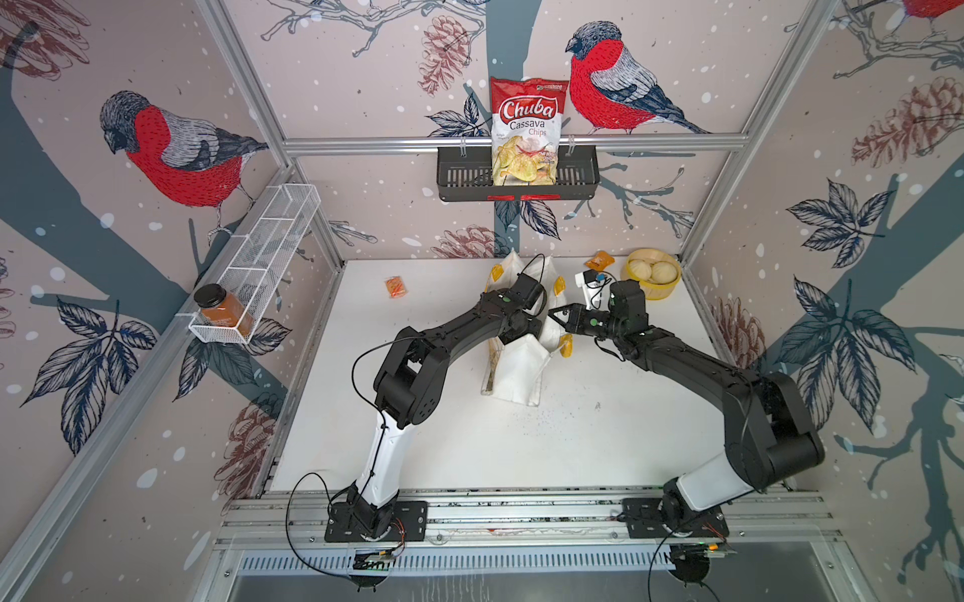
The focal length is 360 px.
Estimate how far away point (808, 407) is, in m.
0.80
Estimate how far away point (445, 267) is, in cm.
127.6
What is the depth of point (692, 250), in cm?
120.9
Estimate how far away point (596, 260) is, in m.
1.20
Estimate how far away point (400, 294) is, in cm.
113.6
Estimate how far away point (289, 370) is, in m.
1.00
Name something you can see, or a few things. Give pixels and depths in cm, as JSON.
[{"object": "clear acrylic shelf", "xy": [281, 214], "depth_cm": 91.0}, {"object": "orange snack packet", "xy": [395, 287], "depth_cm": 113.7}]
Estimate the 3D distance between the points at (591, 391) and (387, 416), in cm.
55.5
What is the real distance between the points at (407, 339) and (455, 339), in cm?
7.5
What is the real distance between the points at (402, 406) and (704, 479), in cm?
49.6
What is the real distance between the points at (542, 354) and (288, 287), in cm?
72.2
